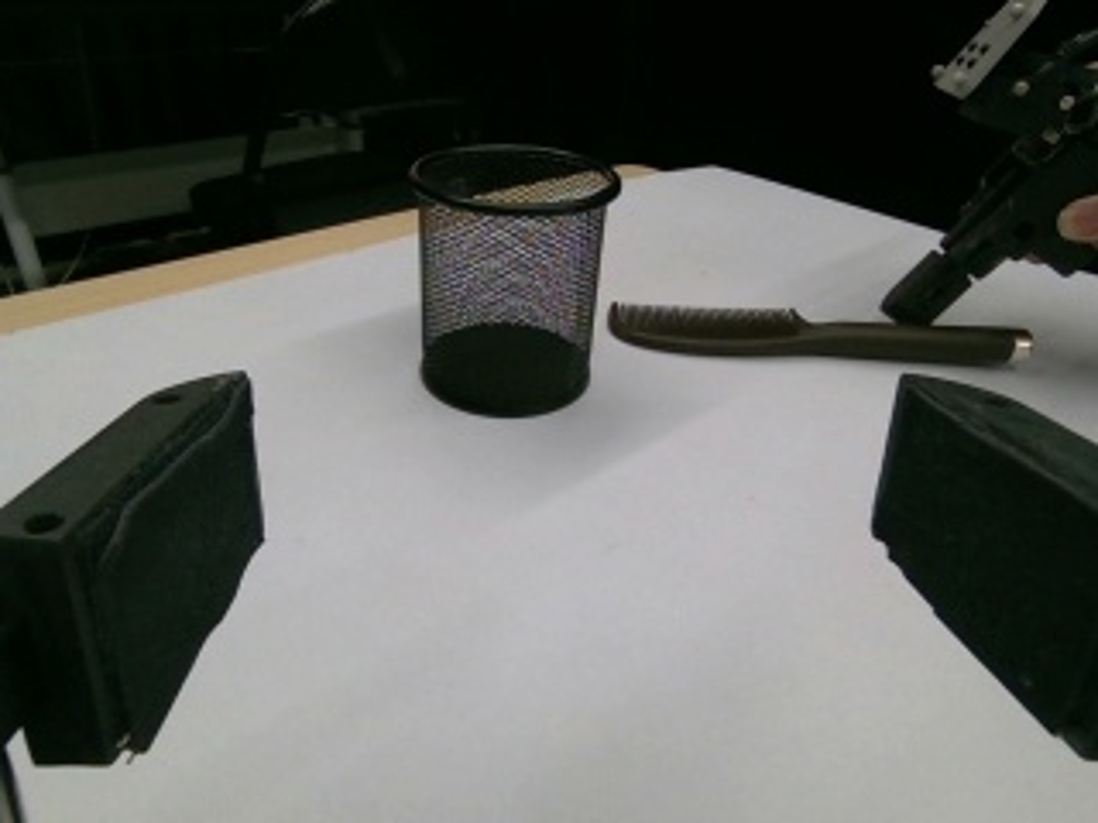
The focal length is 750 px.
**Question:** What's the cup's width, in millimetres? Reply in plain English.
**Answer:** The cup measures 74 mm across.

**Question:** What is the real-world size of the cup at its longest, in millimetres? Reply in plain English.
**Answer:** The physical length of the cup comes to roughly 128 mm.

